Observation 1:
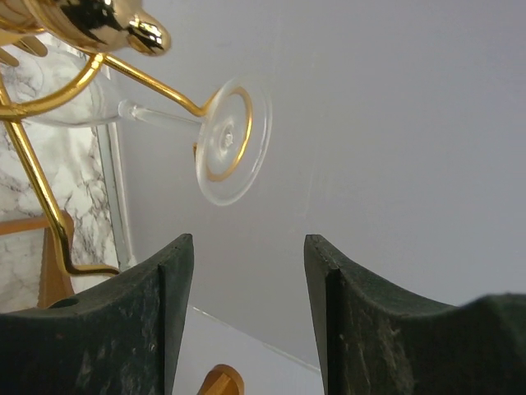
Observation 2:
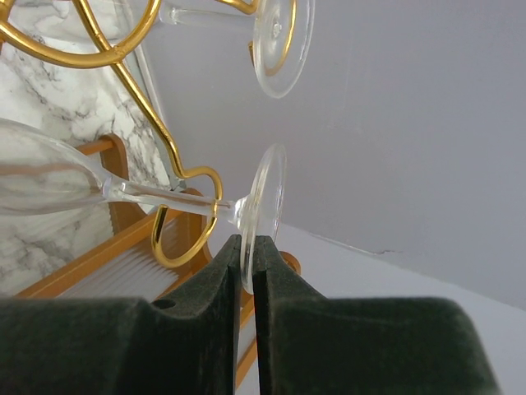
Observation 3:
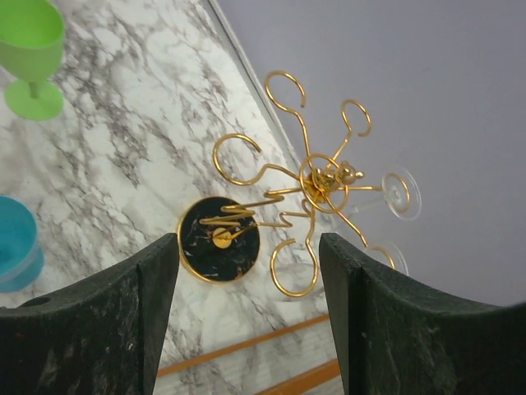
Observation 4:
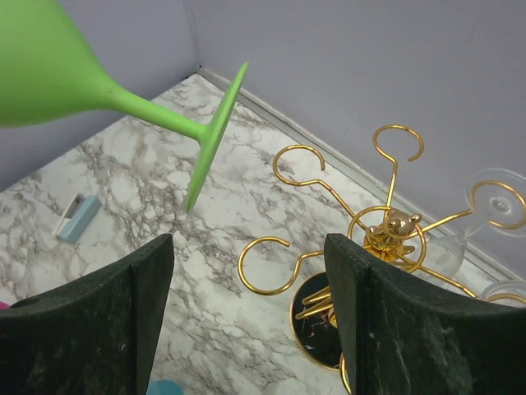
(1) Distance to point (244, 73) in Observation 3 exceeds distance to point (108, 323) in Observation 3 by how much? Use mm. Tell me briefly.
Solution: Roughly 667 mm.
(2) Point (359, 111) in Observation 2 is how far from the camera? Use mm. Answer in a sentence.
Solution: The depth is 384 mm.
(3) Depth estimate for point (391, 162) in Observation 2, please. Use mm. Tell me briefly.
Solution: About 409 mm from the camera.
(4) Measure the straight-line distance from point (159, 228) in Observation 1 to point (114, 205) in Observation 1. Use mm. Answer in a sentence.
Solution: They're about 80 mm apart.
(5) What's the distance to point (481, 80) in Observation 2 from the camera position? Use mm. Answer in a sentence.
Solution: It's roughly 303 mm from the lens.
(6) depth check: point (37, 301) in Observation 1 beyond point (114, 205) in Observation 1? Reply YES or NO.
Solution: NO
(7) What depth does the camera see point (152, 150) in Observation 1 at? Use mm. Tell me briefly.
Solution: Maybe 465 mm.
